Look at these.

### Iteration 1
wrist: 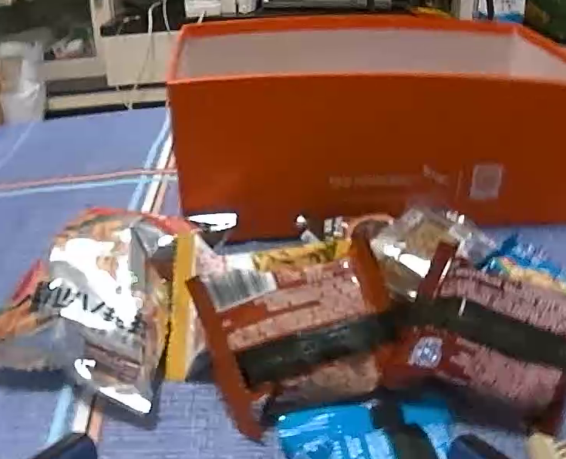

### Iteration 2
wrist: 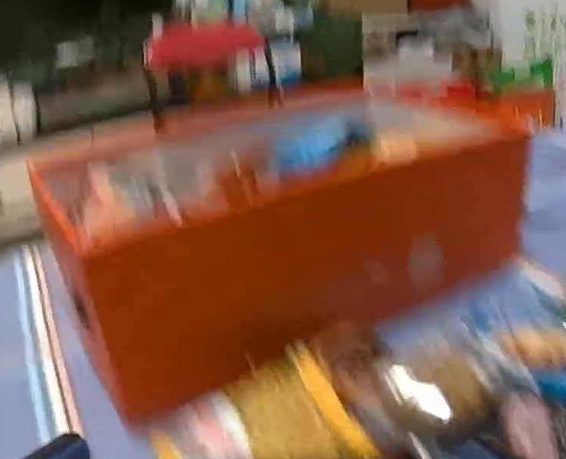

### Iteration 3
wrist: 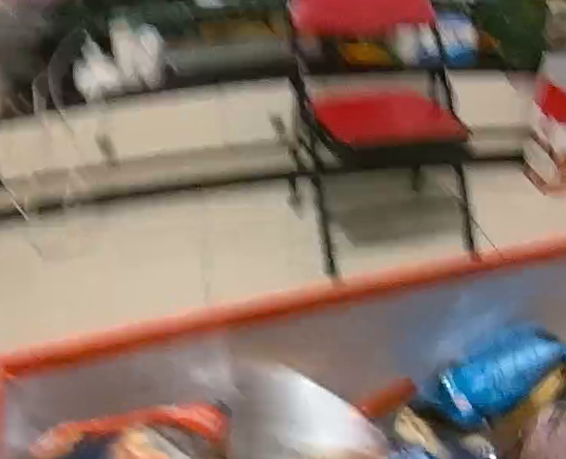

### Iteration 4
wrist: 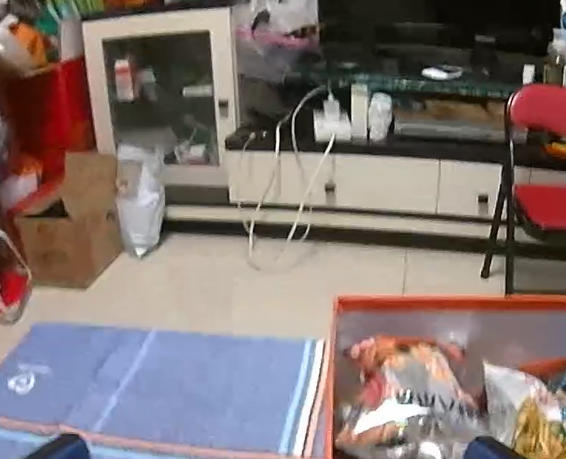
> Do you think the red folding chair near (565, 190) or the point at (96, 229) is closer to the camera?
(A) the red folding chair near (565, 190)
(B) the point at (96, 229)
(A)
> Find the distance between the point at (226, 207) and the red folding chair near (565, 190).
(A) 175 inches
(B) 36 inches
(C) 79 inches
(B)
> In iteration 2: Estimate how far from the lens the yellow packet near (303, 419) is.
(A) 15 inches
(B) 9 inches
(B)
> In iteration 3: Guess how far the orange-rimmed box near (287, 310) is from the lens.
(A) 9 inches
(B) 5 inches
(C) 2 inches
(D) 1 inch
(A)
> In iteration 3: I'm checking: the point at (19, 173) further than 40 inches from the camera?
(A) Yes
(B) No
(A)
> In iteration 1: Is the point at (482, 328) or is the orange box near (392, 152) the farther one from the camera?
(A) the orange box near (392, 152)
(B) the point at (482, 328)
(A)
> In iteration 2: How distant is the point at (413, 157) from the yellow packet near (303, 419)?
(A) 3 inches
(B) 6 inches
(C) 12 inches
(B)
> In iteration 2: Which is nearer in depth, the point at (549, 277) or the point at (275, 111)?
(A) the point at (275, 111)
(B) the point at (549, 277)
(B)
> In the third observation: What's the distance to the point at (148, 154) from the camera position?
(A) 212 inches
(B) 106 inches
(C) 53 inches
(C)
